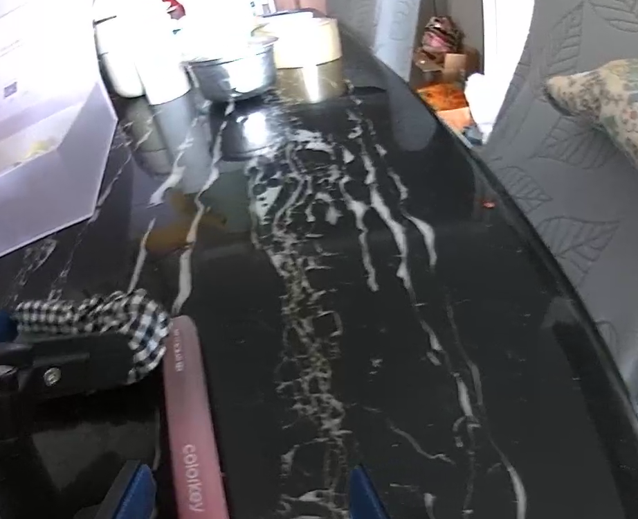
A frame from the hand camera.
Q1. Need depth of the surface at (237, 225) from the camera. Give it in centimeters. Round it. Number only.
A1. 23

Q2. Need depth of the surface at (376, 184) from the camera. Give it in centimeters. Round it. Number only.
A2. 25

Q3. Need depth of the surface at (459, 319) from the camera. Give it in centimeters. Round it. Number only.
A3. 17

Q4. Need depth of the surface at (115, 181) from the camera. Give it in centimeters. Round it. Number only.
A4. 30

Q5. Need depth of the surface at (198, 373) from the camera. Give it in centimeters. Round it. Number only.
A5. 15

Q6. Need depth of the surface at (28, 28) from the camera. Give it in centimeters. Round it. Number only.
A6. 41

